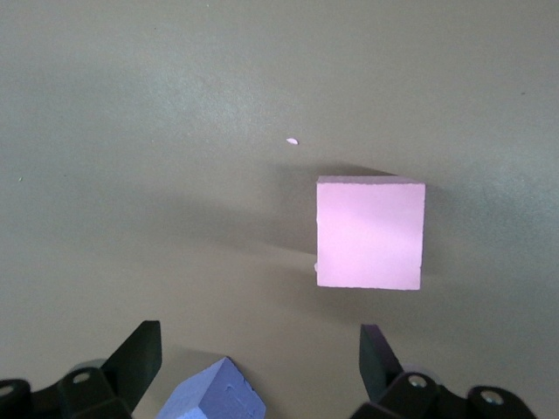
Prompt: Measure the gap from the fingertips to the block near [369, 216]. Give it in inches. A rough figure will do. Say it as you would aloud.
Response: Three inches

